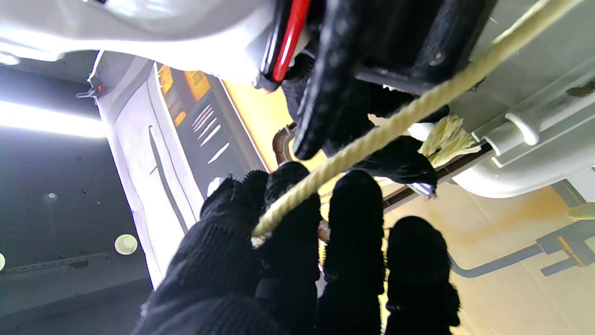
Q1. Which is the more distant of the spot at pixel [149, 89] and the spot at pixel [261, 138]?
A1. Looks like the spot at pixel [149, 89].

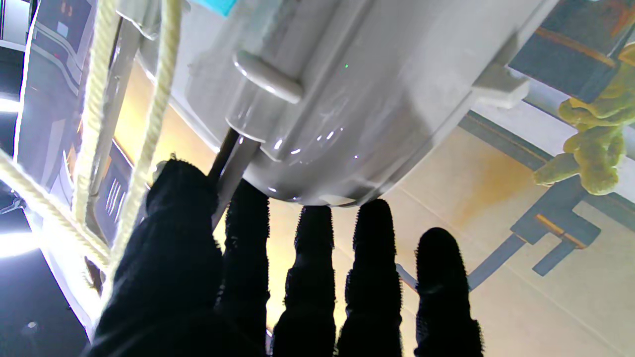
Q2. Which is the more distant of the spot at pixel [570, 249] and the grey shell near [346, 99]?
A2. Looks like the spot at pixel [570, 249].

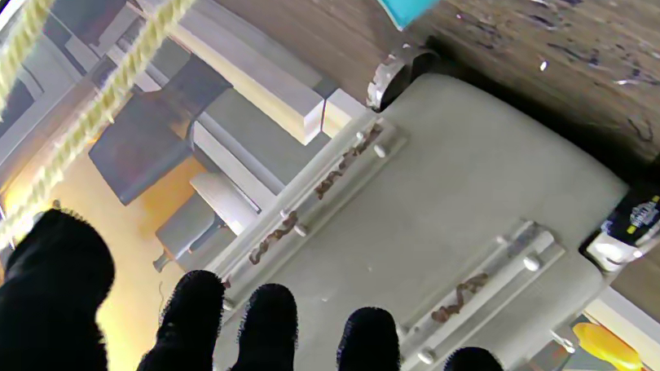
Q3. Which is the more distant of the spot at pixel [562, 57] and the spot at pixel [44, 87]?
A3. Looks like the spot at pixel [44, 87].

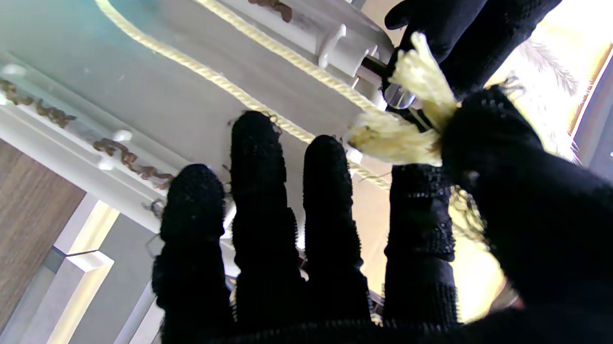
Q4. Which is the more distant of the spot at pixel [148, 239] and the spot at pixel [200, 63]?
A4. Looks like the spot at pixel [148, 239].

